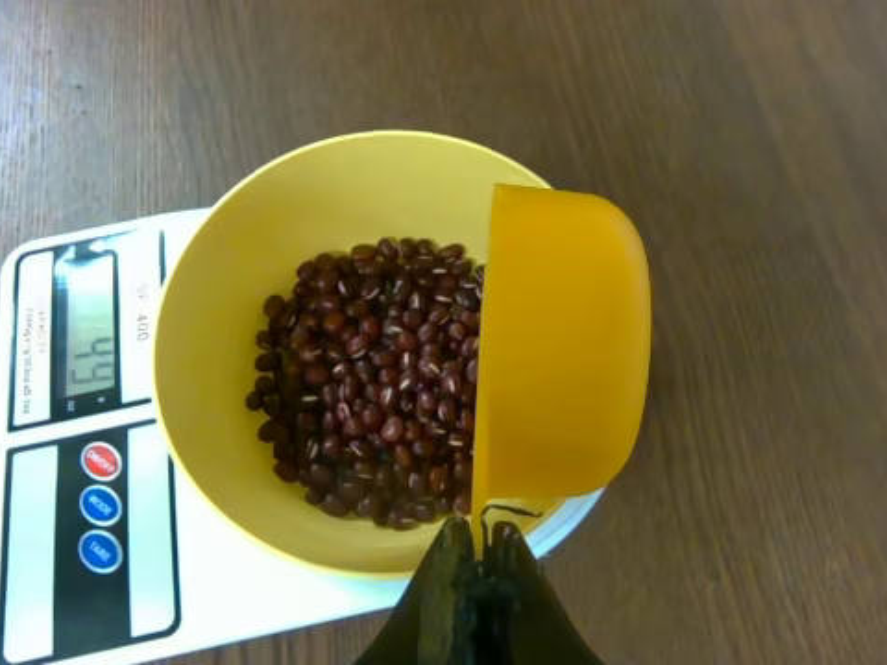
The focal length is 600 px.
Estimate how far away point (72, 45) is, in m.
0.277
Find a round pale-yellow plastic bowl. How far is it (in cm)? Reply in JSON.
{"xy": [363, 187], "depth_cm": 18.5}
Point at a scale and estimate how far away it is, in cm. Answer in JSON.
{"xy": [111, 584], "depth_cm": 18.4}
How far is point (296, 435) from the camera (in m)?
0.179
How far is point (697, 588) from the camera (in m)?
0.219
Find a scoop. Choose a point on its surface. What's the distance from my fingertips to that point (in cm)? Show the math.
Where the fingertips would meet: at (485, 552), depth: about 9.5 cm
Scoop: at (568, 289), depth: about 10.7 cm
Ahead = object depth - fingertip depth = 10.7 - 9.5 = 1.2 cm
Right of the fingertips: about 1.5 cm
Down from the fingertips: about -4.2 cm
Total distance = sqrt(ahead^2 + right^2 + down^2) = sqrt(1.2^2 + 1.5^2 + (-4.2)^2) = 4.6 cm
